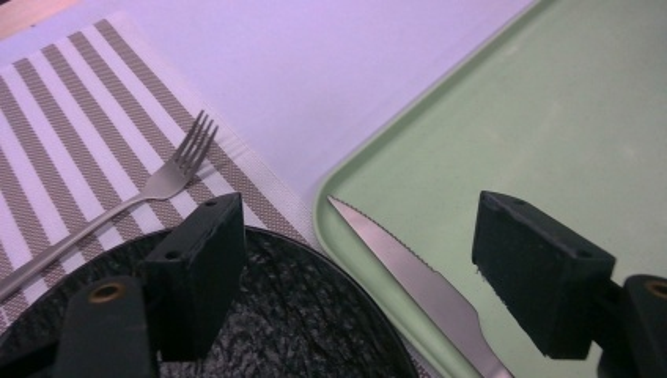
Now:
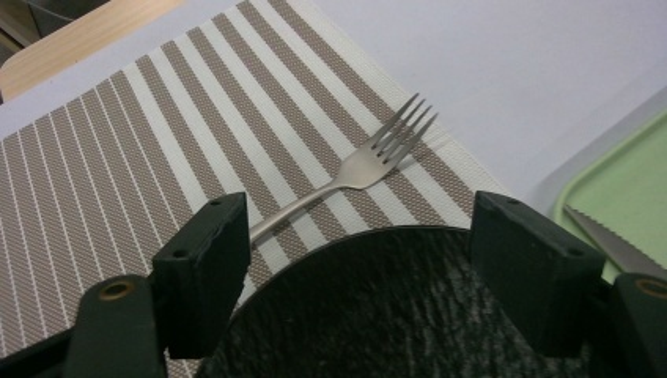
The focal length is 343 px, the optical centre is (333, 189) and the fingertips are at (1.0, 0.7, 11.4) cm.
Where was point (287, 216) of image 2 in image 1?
[92, 230]
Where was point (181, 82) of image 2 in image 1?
[2, 110]
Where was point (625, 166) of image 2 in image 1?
[381, 159]
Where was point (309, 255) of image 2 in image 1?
[97, 259]
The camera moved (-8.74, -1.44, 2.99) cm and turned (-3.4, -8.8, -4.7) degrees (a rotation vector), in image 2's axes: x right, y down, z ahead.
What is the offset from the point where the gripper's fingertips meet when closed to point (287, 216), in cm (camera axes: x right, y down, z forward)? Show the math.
Same point in image 1: (92, 230)
Lens distortion: small
With the camera's turn undone = (92, 230) rotated by (3.4, 8.8, 4.7) degrees = (163, 191)
Shift in x = 163 - 287 = -124 px
Pixels from centre = 163 - 333 = -170 px
Depth = (focal length × move right - pixels from centre × move ahead) / shift = (343 × (-8.74) - (-170) × 2.99) / (-124) = (-2997.82 - (-508.3)) / (-124) = -2489.52 / (-124) = 20.1 cm
Right of the camera = (x - centre x) × depth / focal length = (287 - 333) × 20.1 / 343 = -2.7 cm
Down from the camera = (y - centre y) × depth / focal length = (216 - 189) × 20.1 / 343 = 1.6 cm
From the fingertips = (right, down, depth) - fingertips = (-2.7, 1.6, 20.1) - (1.0, 0.7, 11.4) = (-3.7, 0.9, 8.7) cm
Is that point where the fingertips would close? no
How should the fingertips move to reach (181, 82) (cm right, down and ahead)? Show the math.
Same point in image 1: (2, 110)
Lens distortion: small
With the camera's turn undone = (2, 110) rotated by (3.4, 8.8, 4.7) degrees = (94, 77)
Shift in x = 94 - 181 = -87 px
Pixels from centre = 94 - 333 = -239 px
Depth = (focal length × move right - pixels from centre × move ahead) / shift = (343 × (-8.74) - (-239) × 2.99) / (-87) = (-2997.82 - (-714.61)) / (-87) = -2283.21 / (-87) = 26.2 cm
Right of the camera = (x - centre x) × depth / focal length = (181 - 333) × 26.2 / 343 = -11.6 cm
Down from the camera = (y - centre y) × depth / focal length = (82 - 189) × 26.2 / 343 = -8.2 cm
From the fingertips = (right, down, depth) - fingertips = (-11.6, -8.2, 26.2) - (1.0, 0.7, 11.4) = (-12.6, -8.9, 14.8) cm
Is that point where the fingertips would close? no
